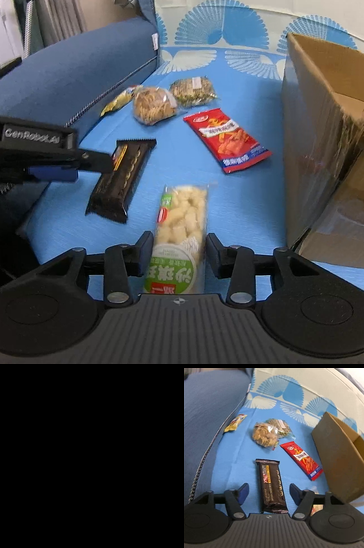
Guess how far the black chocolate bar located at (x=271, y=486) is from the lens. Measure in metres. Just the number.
0.191
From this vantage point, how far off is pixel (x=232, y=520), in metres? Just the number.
0.053
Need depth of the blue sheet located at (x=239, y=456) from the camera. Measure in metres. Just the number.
0.234
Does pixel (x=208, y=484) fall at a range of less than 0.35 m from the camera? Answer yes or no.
Yes
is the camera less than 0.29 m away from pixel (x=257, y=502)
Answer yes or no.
Yes
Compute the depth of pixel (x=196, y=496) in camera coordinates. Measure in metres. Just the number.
0.110
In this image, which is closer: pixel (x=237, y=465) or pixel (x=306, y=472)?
pixel (x=237, y=465)
